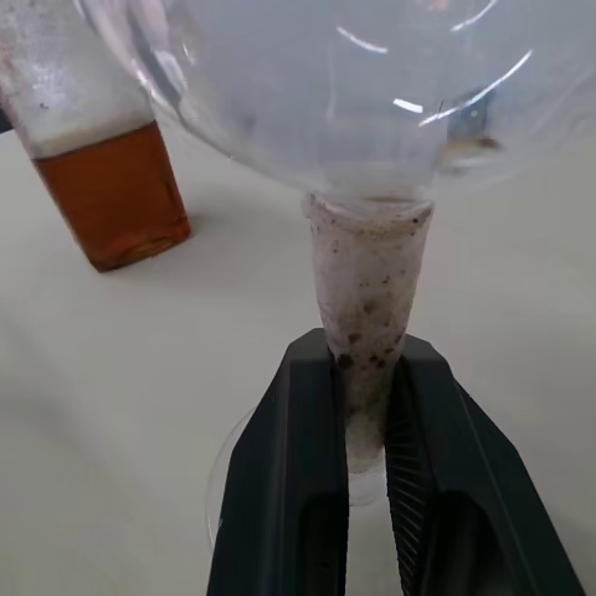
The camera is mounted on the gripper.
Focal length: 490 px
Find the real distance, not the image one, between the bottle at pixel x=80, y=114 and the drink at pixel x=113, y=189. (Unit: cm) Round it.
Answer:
3 cm
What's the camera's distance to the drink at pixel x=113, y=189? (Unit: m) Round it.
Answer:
0.23 m
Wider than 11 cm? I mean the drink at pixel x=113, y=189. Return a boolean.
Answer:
false
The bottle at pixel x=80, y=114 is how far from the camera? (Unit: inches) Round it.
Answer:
8 in
